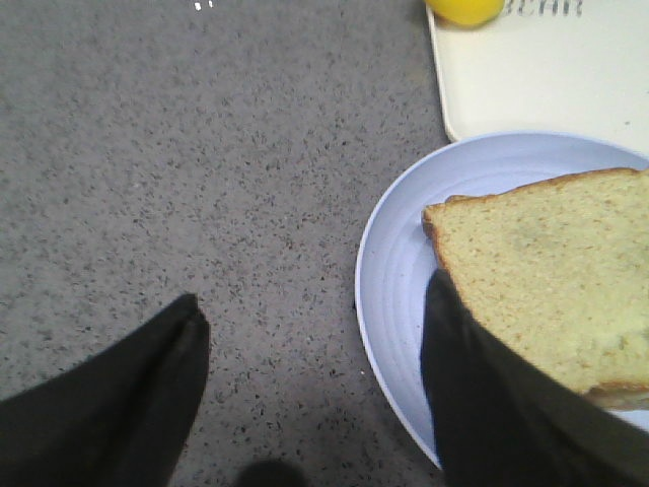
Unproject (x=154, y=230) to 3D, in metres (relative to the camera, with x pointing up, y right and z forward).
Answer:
(-0.006, -0.105, 0.306)

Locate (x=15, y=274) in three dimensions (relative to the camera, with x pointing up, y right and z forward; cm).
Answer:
(-3.1, -17.8, 28.8)

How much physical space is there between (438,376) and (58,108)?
0.36 m

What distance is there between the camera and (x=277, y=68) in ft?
1.30

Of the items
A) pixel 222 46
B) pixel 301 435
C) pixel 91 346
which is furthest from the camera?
pixel 222 46

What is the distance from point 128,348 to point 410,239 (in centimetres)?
22.4

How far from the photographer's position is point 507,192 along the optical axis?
0.954 ft

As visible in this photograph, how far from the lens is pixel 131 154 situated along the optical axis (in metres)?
0.34

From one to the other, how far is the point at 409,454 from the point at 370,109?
234 mm

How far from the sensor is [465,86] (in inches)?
15.00

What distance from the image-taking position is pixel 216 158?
1.115 feet

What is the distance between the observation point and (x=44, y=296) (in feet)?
0.92

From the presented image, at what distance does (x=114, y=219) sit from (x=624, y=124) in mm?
353

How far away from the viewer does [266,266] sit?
0.958ft

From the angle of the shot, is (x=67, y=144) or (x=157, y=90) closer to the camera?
(x=67, y=144)

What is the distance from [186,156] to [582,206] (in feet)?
0.80

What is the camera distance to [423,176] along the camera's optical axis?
29.8 cm

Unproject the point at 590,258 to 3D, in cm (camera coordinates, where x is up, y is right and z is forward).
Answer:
(-1.9, 13.4, 25.2)

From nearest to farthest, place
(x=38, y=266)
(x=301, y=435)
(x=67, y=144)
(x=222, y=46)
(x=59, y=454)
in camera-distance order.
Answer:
(x=59, y=454), (x=301, y=435), (x=38, y=266), (x=67, y=144), (x=222, y=46)

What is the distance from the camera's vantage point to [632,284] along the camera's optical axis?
0.24 meters

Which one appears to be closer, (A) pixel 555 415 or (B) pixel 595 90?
(A) pixel 555 415

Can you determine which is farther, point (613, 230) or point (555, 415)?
point (613, 230)
